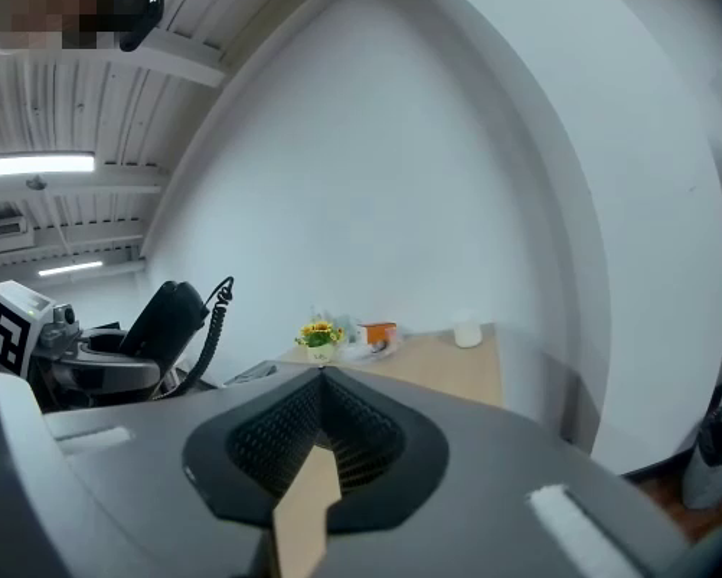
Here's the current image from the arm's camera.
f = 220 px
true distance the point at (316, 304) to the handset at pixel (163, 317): 40.5 inches
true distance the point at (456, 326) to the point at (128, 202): 162.6 inches
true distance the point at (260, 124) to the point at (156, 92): 46.3 inches
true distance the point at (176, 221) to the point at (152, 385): 104.6 inches
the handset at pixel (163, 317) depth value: 6.5 inches
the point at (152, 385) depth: 5.6 inches
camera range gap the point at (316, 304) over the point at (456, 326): 17.8 inches
